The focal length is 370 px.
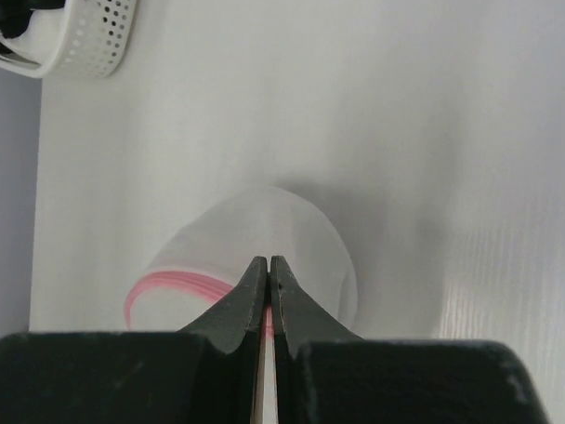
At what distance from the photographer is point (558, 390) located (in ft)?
0.682

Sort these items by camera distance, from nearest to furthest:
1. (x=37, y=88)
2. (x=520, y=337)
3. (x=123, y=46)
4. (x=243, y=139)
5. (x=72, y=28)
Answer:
(x=520, y=337)
(x=243, y=139)
(x=72, y=28)
(x=123, y=46)
(x=37, y=88)

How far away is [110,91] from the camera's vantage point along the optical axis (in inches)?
18.86

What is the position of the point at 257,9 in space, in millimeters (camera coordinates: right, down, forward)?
(-23, -187, 336)

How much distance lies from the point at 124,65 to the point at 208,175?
215 mm

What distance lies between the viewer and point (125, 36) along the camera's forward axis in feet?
1.449

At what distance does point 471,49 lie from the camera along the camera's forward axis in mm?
234

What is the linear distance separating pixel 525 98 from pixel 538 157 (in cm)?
3.7

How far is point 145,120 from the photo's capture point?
0.433 meters

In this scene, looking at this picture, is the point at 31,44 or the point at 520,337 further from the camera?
the point at 31,44

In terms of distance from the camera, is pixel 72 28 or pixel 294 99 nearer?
pixel 294 99

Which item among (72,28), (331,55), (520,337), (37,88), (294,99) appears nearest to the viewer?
(520,337)

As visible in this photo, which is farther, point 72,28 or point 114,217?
point 114,217

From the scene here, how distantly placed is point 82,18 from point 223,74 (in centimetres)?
17.4

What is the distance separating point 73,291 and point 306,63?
1.539 feet

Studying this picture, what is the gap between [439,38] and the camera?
9.67 inches

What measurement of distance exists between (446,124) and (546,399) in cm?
17.6

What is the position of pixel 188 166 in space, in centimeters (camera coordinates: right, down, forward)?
(-10.1, -4.8, 39.0)

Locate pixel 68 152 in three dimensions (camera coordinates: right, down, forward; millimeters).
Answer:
(-324, -89, 544)

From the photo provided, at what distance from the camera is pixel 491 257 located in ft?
0.745

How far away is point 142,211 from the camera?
17.13 inches

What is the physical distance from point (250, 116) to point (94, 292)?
34.5cm

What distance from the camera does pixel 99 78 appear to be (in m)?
0.476
